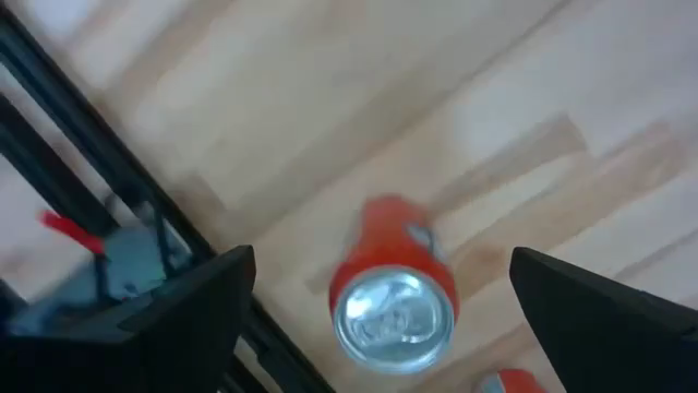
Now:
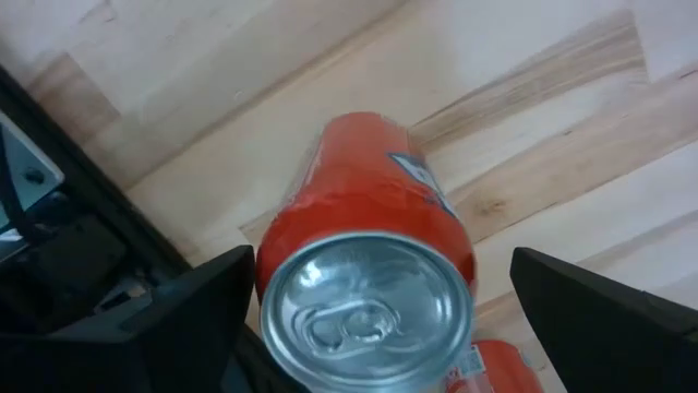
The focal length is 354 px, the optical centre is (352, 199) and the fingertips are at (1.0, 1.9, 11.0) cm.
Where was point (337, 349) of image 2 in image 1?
[375, 338]
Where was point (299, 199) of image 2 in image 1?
[350, 254]
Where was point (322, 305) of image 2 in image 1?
[368, 313]
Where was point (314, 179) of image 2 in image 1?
[357, 241]
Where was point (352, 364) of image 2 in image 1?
[387, 351]
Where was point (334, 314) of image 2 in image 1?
[375, 318]
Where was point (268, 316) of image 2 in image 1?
[338, 323]
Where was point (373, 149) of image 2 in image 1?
[393, 221]
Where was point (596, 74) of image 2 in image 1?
[553, 155]
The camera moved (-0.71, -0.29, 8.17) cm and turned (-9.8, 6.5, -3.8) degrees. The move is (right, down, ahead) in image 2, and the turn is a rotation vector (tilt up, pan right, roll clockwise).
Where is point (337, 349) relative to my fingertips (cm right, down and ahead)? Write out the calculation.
In image 1: (375, 338)
Lens distortion: small
Corrected for the turn = (375, 338) rotated by (9.8, -6.5, 3.8) degrees = (328, 272)
Shift in y = 272 - 349 = -77 px
Pixels from centre = 272 - 199 = 73 px
Depth = (focal length * move down - pixels from centre * move ahead) / shift = (354 * (-0.29) - 73 * 8.17) / (-77) = (-102.66 - 596.41) / (-77) = -699.07 / (-77) = 9.1 cm
Right of the camera = (x - centre x) * depth / focal length = (337 - 352) * 9.1 / 354 = -0.4 cm
Down from the camera = (y - centre y) * depth / focal length = (349 - 199) * 9.1 / 354 = 3.9 cm
Offset = (right, down, depth) - fingertips = (-0.4, 3.9, 9.1) - (1.0, 1.9, 11.0) = (-1.4, 2.0, -1.9) cm
Between the fingers? maybe
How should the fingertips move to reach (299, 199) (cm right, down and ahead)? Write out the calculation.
In image 1: (350, 254)
Lens distortion: small
Corrected for the turn = (350, 254) rotated by (9.8, -6.5, 3.8) degrees = (308, 192)
Shift in x = 308 - 299 = 9 px, too small to triangulate
Estimated depth ~ 9.9 cm
Right of the camera = (x - centre x) * depth / focal length = (299 - 352) * 9.9 / 354 = -1.5 cm
Down from the camera = (y - centre y) * depth / focal length = (199 - 199) * 9.9 / 354 = 0.0 cm
Offset = (right, down, depth) - fingertips = (-1.5, 0.0, 9.9) - (1.0, 1.9, 11.0) = (-2.5, -1.9, -1.1) cm
Between the fingers? no
